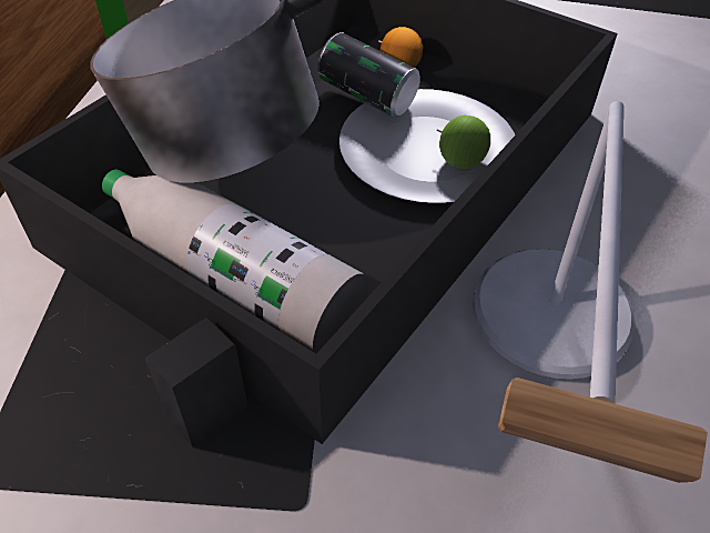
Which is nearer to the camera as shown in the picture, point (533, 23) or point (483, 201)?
point (483, 201)

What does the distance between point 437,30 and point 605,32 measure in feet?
0.790

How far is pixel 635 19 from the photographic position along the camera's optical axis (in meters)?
1.110

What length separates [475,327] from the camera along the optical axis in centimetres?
70.3

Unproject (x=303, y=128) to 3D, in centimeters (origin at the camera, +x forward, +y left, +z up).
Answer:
(69.1, 5.1, 13.7)

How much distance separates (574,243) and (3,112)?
97.5cm

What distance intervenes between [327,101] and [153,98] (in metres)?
0.367

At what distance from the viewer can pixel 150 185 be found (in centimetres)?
69.7

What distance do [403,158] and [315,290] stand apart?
0.310 meters

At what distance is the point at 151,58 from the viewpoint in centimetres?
75.8

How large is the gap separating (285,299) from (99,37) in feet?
3.400

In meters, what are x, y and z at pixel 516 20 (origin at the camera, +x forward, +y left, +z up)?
(0.911, -0.211, 0.321)

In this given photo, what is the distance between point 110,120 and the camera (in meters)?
0.762

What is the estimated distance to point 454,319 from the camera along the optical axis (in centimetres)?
70.9

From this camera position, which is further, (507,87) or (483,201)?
(507,87)

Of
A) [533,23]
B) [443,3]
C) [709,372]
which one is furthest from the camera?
[443,3]

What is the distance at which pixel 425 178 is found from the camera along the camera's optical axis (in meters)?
0.841

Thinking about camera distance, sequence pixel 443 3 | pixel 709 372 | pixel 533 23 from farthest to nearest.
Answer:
1. pixel 443 3
2. pixel 533 23
3. pixel 709 372

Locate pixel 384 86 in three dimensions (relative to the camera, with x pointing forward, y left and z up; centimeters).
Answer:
(86.7, -3.7, 22.4)

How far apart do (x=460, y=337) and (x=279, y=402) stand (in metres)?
0.197

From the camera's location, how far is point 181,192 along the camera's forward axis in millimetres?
690

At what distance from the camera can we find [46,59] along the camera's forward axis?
125.4cm
